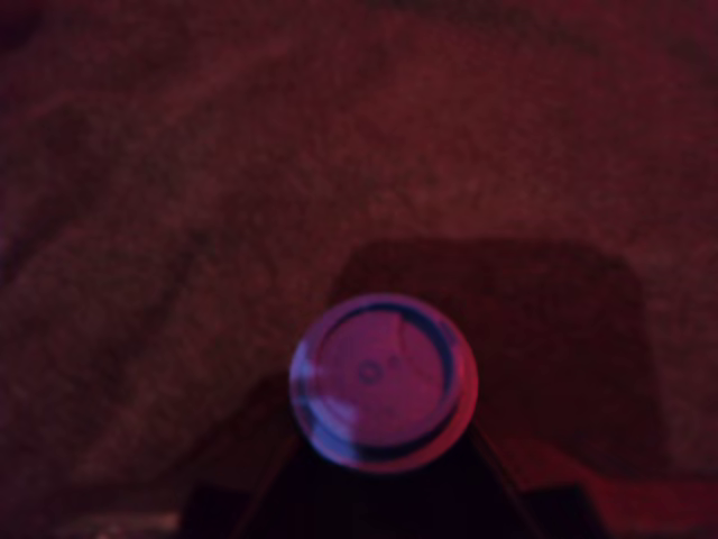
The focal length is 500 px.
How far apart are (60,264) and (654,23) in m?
0.261

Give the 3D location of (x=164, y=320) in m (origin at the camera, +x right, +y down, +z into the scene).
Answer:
(-0.054, 0.013, 0.138)

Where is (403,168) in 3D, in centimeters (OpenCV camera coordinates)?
(1.4, -3.7, 17.7)

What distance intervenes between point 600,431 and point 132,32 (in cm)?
21.5

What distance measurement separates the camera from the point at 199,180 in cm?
16.4

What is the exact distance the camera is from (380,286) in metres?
0.151

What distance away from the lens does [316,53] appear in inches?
8.04

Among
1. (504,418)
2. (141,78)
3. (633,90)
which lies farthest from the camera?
(633,90)

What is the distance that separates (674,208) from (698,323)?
46 mm

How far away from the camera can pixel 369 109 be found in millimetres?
191

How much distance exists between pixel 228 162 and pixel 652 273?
0.472ft

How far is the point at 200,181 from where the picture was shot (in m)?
0.163

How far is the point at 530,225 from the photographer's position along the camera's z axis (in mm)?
171

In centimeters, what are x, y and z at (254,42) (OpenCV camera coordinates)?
(-4.3, -9.3, 20.4)

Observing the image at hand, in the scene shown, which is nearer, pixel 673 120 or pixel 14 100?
pixel 14 100

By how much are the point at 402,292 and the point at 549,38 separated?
14.8 cm

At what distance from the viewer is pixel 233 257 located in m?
0.150

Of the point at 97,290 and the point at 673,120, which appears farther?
the point at 673,120

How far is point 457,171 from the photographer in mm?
180

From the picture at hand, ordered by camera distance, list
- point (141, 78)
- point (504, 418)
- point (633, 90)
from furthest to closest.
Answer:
1. point (633, 90)
2. point (141, 78)
3. point (504, 418)

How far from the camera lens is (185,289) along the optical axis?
143 millimetres

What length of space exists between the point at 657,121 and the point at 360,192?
129 mm

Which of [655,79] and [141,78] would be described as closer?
[141,78]
